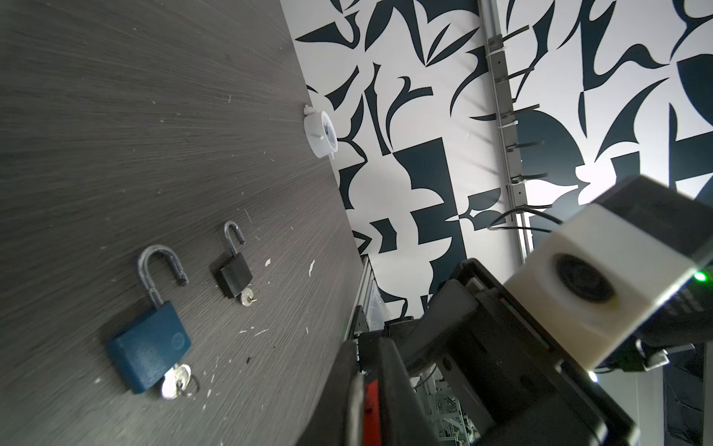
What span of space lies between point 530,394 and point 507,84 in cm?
63.3

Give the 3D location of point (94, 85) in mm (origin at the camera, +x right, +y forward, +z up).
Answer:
(-181, 166, 79)

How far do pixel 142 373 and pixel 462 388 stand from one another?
0.625 ft

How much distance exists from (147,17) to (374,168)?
1.736ft

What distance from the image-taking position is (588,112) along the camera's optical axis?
0.596 metres

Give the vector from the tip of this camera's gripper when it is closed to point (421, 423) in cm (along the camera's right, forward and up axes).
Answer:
(1.4, -3.6, 0.5)

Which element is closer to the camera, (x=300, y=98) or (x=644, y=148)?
(x=300, y=98)

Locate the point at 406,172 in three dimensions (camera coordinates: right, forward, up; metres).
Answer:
(0.114, 0.690, 0.106)

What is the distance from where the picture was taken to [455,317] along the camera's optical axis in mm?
133

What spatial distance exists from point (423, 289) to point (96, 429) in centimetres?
73.4

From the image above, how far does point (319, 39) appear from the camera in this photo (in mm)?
629

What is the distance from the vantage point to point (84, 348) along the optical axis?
0.439 feet

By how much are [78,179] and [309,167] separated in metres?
0.362

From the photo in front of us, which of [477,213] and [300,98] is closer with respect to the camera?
[300,98]

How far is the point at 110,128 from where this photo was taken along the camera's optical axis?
17.0 centimetres

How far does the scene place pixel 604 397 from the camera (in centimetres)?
11.4

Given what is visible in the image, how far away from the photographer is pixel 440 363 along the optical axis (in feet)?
0.556

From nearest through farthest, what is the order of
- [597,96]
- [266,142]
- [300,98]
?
1. [266,142]
2. [300,98]
3. [597,96]

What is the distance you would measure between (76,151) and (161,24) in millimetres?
153

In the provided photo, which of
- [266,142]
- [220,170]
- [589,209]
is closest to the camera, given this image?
[589,209]

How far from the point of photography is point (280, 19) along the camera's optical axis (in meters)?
0.539

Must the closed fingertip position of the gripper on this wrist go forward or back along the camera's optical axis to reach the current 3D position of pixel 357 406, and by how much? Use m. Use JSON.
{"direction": "back", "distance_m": 0.023}

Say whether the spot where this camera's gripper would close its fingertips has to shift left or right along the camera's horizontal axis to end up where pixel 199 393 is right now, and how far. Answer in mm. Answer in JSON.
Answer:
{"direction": "left", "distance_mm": 123}

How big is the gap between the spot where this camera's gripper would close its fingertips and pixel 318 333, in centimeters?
31.3

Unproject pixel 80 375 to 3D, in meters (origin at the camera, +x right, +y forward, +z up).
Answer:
(-0.149, 0.130, -0.079)

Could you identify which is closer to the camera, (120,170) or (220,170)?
(120,170)

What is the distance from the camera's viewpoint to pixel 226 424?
0.201 meters
